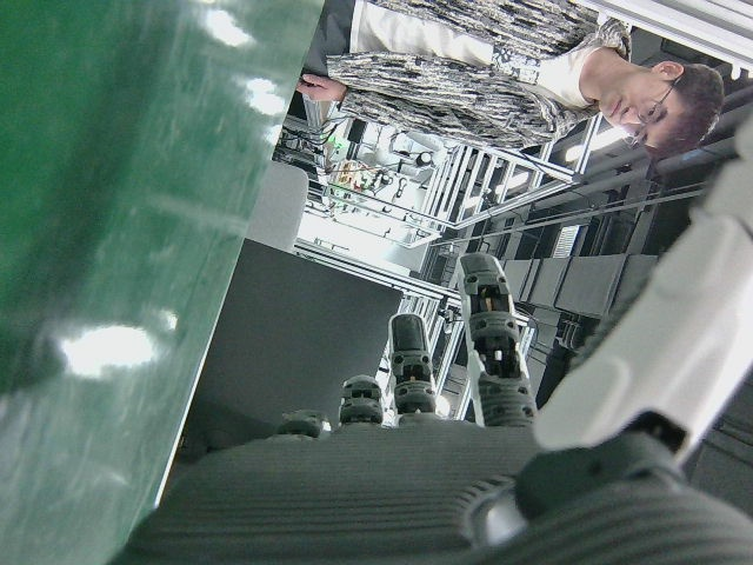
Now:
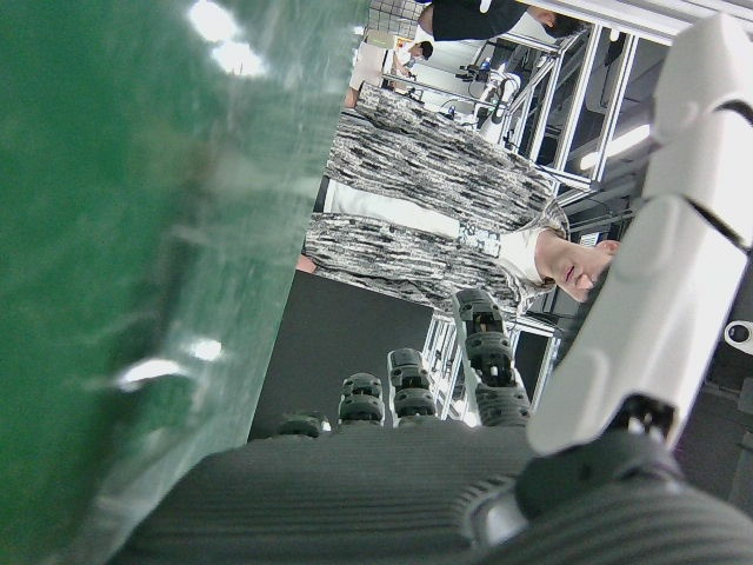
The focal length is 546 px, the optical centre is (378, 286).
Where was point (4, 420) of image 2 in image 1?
out of view
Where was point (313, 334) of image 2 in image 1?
[278, 312]
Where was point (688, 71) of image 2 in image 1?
out of view
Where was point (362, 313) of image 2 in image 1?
[330, 293]
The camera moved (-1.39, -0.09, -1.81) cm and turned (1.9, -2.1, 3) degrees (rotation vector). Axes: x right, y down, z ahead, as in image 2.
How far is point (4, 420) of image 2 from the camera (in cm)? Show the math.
In image 1: out of view, so can't triangulate
Estimated depth ≈ 6.7 cm
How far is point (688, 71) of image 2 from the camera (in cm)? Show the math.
In image 1: out of view, so can't triangulate
Estimated depth ≈ 8.0 cm
